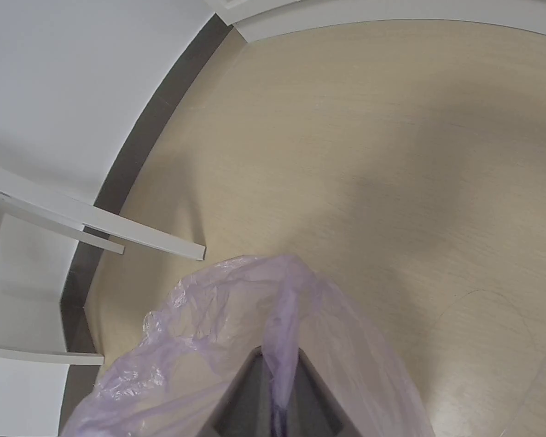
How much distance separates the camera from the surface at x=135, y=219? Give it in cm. It's roughly 64.0 cm from the lens.
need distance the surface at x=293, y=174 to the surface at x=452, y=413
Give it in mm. roughly 371 mm
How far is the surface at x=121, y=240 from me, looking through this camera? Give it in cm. I'd say 65.8 cm.
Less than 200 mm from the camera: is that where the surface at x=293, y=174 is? No.
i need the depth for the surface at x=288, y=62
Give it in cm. I'd say 49.4 cm.
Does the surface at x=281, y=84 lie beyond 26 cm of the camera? Yes.
